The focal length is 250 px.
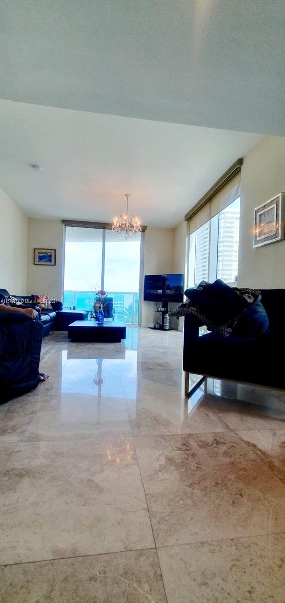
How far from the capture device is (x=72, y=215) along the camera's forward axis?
6.32m

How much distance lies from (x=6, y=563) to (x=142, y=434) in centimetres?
81

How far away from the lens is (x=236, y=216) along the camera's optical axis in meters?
3.80

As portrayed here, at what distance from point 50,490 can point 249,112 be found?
8.79ft

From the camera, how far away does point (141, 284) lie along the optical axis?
23.4 ft

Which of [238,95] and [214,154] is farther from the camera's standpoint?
[214,154]

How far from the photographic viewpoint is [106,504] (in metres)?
0.95

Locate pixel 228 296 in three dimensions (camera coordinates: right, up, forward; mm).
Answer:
(734, 41, 2174)

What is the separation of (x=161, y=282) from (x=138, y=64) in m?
5.07

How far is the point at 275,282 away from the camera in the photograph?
279cm

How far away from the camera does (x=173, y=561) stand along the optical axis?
756 mm

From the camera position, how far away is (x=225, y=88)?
5.74 ft

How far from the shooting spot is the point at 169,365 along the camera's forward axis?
10.0ft

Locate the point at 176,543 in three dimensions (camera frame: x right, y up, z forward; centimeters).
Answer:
(11, -77, 81)

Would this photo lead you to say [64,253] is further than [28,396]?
Yes

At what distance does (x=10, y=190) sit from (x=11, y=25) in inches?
156

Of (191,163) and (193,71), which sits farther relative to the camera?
(191,163)

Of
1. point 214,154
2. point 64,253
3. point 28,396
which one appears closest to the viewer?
point 28,396

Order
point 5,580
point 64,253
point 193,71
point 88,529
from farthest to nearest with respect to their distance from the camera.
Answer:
point 64,253
point 193,71
point 88,529
point 5,580

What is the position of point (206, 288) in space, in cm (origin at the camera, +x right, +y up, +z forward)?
(55, 11, 217)

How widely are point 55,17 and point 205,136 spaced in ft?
6.70

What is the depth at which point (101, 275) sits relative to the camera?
6953 millimetres

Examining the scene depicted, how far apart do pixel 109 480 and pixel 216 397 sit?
48.1 inches
